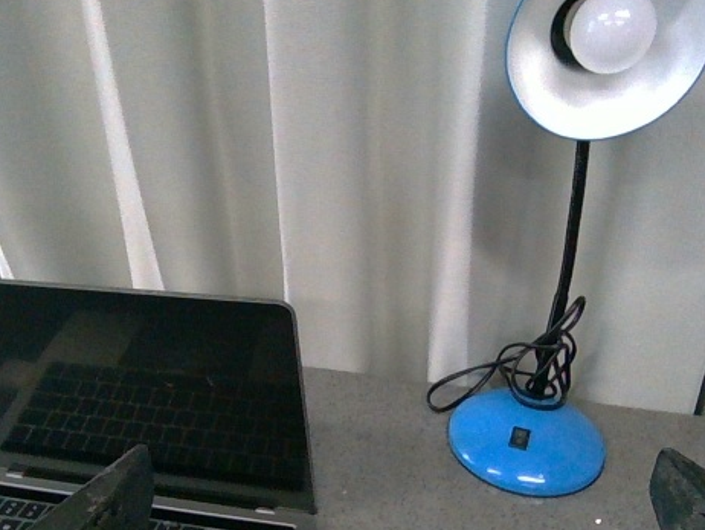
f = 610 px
> As viewed from the wrist camera, by how much is the blue desk lamp at pixel (612,29) above or below the gripper's line in centimeters?
Move 4 cm up.
> Would the gripper still be short of the laptop at pixel (212,429) after advancing 36 cm in the direction it points?
No
> sideways move needed to align with the blue desk lamp at pixel (612,29) in centimeters?
Close to 15 cm to the right.
